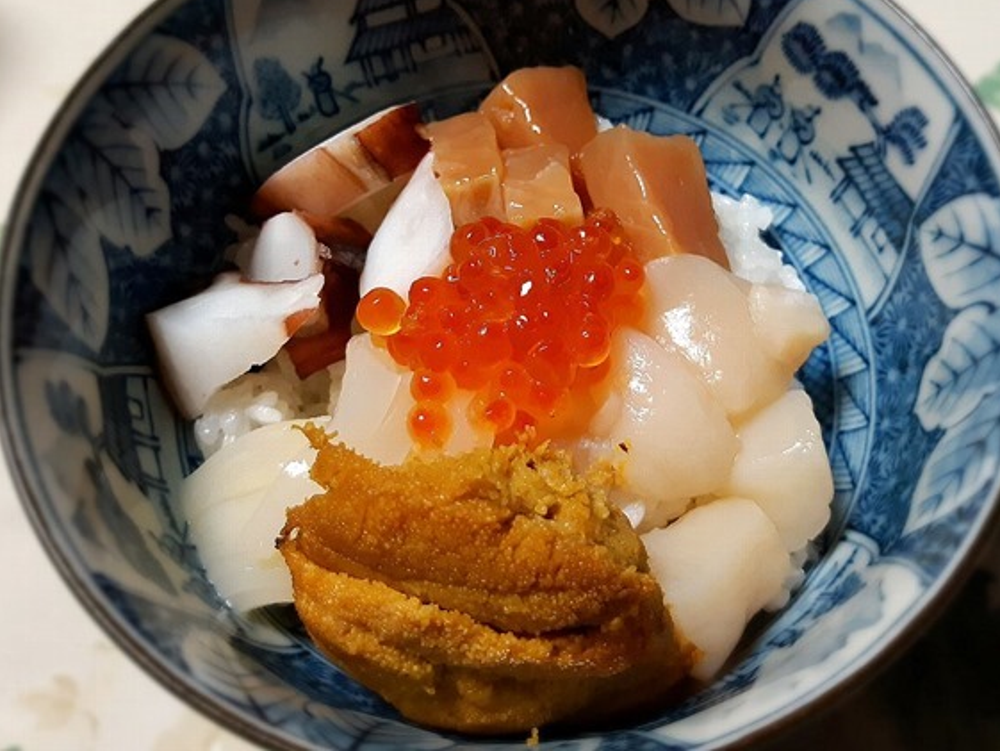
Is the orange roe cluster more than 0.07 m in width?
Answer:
Nope
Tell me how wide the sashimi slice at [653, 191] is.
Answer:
0.017 m
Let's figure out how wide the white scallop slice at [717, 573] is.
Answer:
0.026 m
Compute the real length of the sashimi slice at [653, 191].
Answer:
0.030 m
